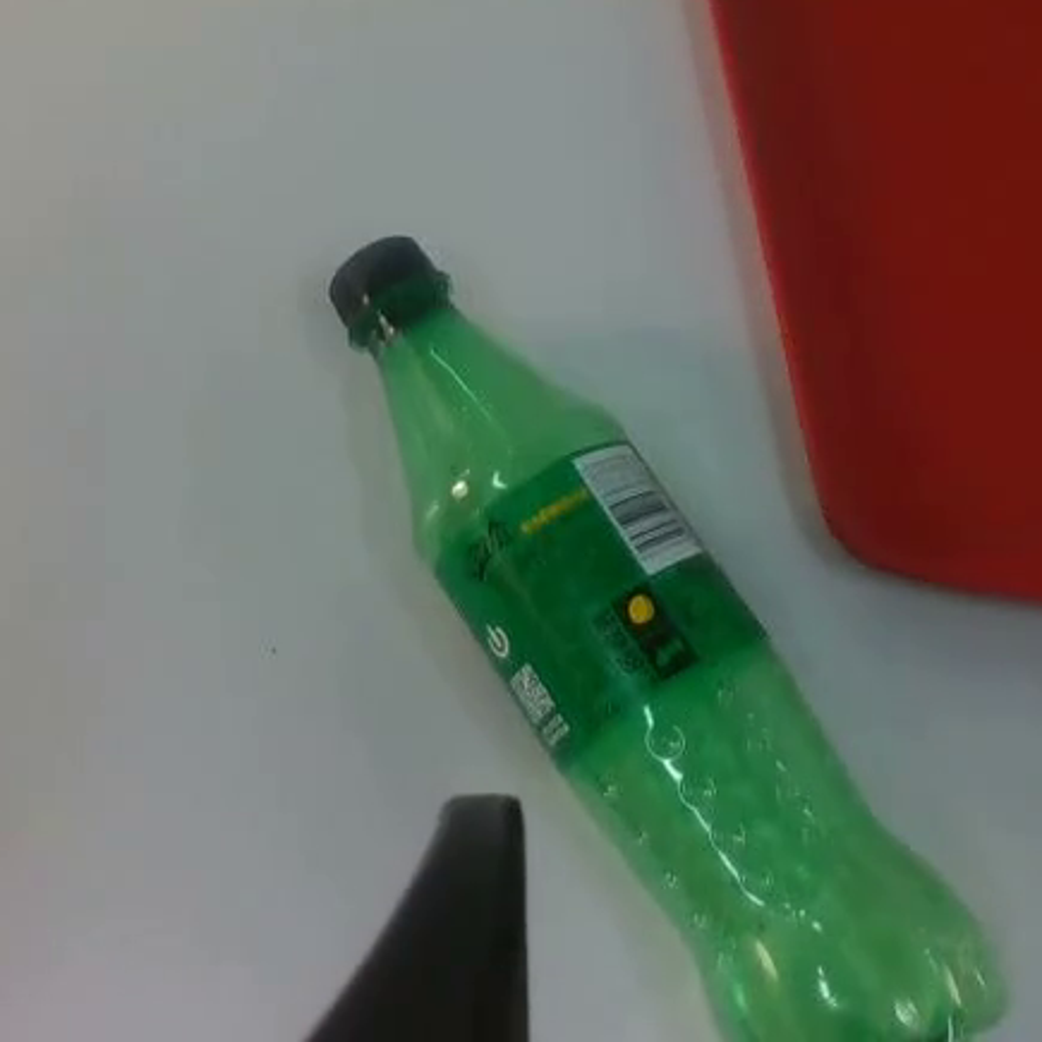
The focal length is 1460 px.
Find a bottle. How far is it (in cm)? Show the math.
Pixel: (640, 669)
Opposite edges: (537, 736), (735, 594)
Apparent span = √((735 - 537)² + (736 - 594)²) = 244 px
Physical span ≈ 5.6 cm
Depth = focal length · physical span / apparent span = 1460 · 5.6 / 244 = 33.5 cm
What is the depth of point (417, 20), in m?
0.46
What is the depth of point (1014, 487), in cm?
41.3
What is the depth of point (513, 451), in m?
0.35
